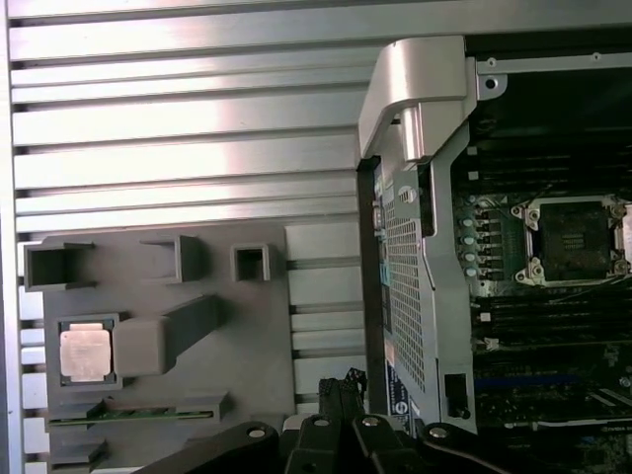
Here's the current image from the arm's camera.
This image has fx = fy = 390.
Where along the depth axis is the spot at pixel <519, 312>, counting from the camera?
12.8 in.
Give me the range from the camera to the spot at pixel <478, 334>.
12.8 in.
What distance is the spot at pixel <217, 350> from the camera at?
13.6 in.
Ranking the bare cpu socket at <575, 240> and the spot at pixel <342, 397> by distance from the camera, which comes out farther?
The bare cpu socket at <575, 240>.
